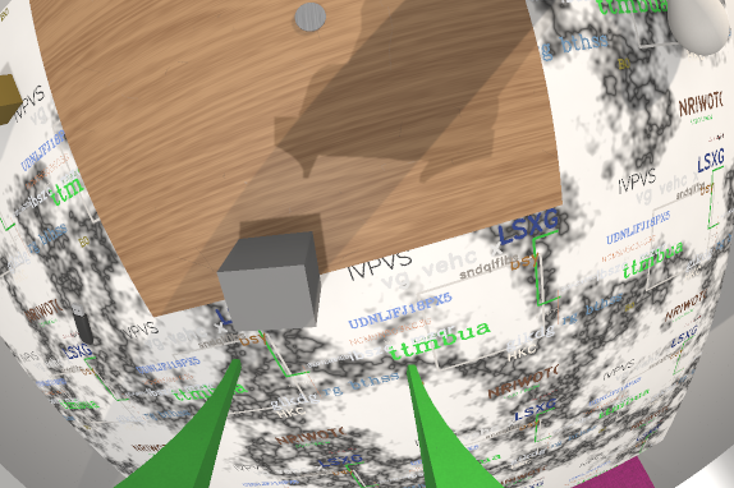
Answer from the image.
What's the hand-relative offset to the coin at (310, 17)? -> Left by 1.3cm; up by 14.7cm; forward by 13.1cm.
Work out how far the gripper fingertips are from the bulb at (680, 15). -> About 33.7cm.
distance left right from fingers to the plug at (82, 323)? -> Left by 25.4cm.
